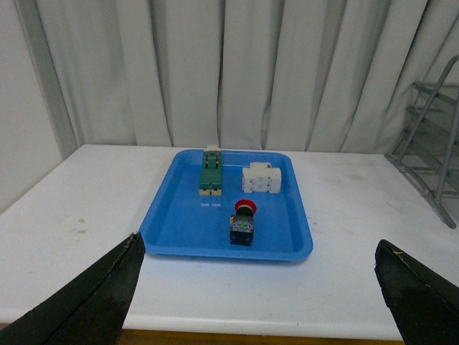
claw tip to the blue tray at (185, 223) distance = 0.41 m.
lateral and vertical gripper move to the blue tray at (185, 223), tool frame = 0.08 m left, 0.25 m down.
